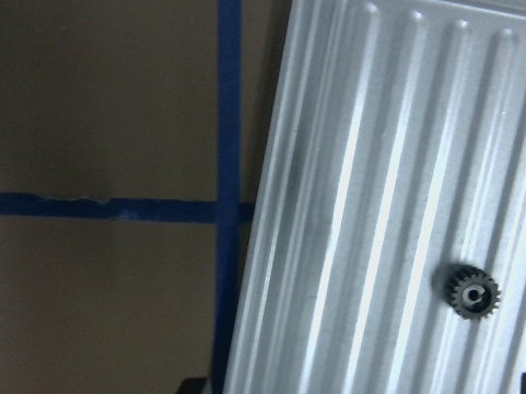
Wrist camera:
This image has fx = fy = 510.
<question>Which half of the photo should I crop off to keep the small dark bearing gear at pixel (472, 296), left or right?</question>
<answer>Left.</answer>
<question>Which side of the small dark bearing gear at pixel (472, 296) would you tap to send it toward the middle of the picture, right or left?</question>
<answer>Right.</answer>
<question>Would lifting the ribbed metal tray at pixel (389, 106) straight up in the picture leave it on the right side of the image?</question>
<answer>Yes.</answer>
